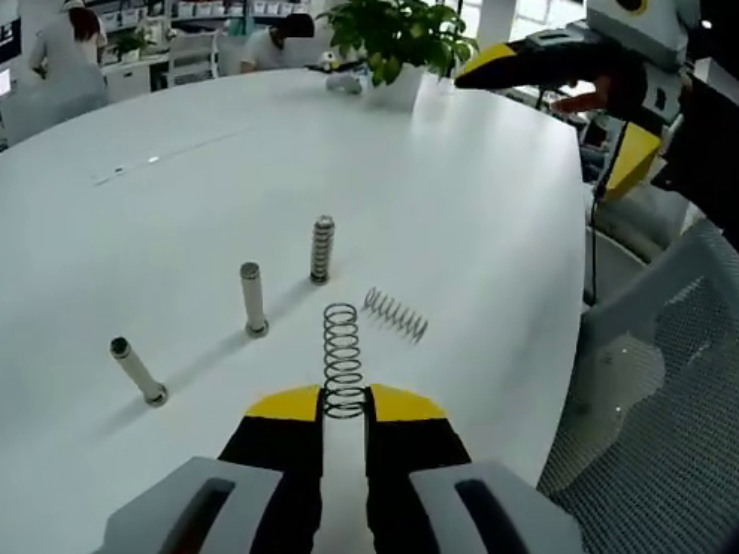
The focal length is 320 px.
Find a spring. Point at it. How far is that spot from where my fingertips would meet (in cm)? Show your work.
Where the fingertips would meet: at (360, 390), depth ≈ 11.6 cm
Spring: at (403, 318), depth ≈ 23.5 cm
Ahead = object depth − fingertip depth = 23.5 − 11.6 = 11.9 cm
Right of the fingertips ≈ 3.7 cm
Down from the fingertips ≈ 0.0 cm
Distance = √(ahead² + right² + down²) = √(11.9² + 3.7² + 0.0²) = 12.5 cm
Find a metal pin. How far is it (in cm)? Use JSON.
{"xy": [154, 391], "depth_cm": 14.6}
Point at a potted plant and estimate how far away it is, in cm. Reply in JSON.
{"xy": [409, 38], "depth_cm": 60.3}
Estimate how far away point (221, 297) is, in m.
0.23
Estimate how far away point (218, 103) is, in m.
0.68
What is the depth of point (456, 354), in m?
0.21
